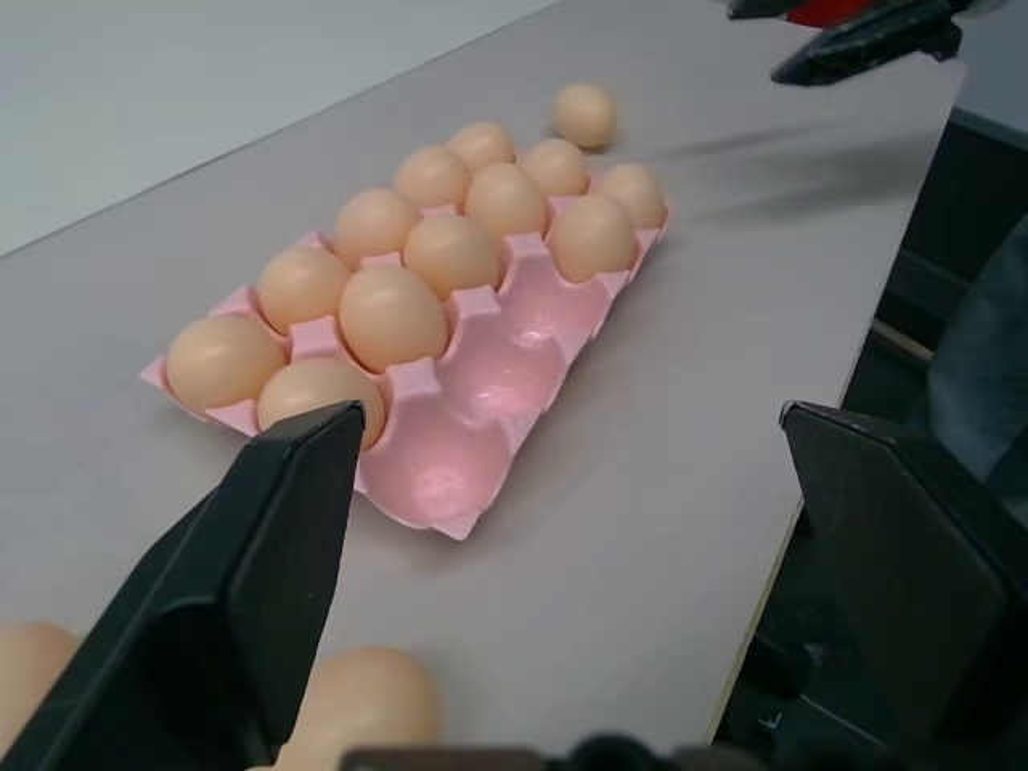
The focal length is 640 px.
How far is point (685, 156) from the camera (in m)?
0.410
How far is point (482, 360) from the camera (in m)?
0.252
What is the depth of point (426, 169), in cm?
29.9
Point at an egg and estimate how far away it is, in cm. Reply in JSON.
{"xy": [219, 365], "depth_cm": 21.5}
